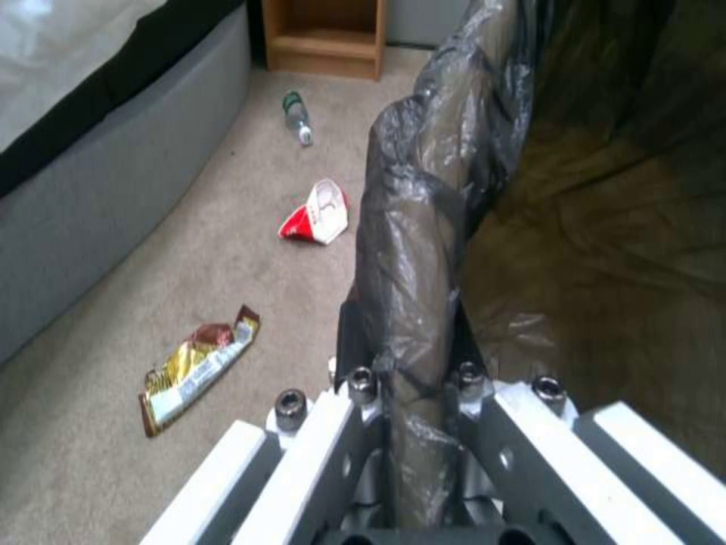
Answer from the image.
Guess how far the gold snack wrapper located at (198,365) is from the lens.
523 millimetres
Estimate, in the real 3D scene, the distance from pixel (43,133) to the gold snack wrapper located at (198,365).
313 millimetres
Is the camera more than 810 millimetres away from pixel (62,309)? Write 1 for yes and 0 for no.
0
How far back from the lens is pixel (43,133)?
495 millimetres
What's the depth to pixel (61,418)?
496 millimetres
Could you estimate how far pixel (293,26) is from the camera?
1298 millimetres
